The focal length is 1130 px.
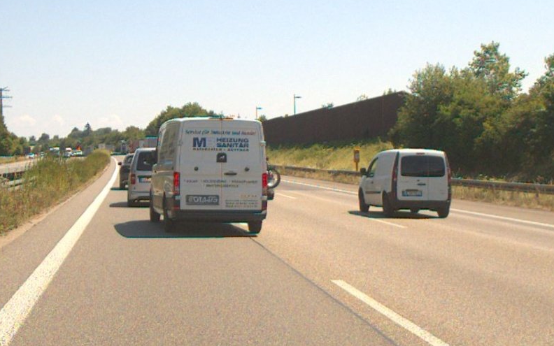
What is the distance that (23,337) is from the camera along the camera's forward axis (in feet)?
31.3

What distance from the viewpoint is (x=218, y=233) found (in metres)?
23.2

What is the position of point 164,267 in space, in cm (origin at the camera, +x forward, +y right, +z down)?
(1595, -159, 128)

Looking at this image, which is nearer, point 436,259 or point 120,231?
point 436,259

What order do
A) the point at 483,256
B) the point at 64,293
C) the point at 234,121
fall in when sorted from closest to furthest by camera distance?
the point at 64,293, the point at 483,256, the point at 234,121

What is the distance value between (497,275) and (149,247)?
20.7ft

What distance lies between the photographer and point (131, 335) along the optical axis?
32.4ft

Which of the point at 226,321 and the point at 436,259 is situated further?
the point at 436,259

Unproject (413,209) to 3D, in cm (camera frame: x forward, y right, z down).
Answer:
(3103, 363, 93)

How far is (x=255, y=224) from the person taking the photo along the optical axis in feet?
75.2

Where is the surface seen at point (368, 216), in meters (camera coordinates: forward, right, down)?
(31.14, 2.45, 1.12)

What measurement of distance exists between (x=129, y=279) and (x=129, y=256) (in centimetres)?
344

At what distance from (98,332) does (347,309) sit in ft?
10.1

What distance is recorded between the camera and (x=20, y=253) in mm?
17954

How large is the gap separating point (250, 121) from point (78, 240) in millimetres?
3925

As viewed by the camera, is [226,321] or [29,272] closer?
[226,321]

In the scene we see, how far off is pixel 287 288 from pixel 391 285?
4.58 ft

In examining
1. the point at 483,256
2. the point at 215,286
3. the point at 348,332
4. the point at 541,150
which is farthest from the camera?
the point at 541,150

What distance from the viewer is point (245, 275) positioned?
49.3 feet

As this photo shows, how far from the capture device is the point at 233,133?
21.6 meters

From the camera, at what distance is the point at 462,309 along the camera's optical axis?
12.1 metres

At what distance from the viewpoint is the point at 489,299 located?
42.9ft

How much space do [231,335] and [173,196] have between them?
12387 mm
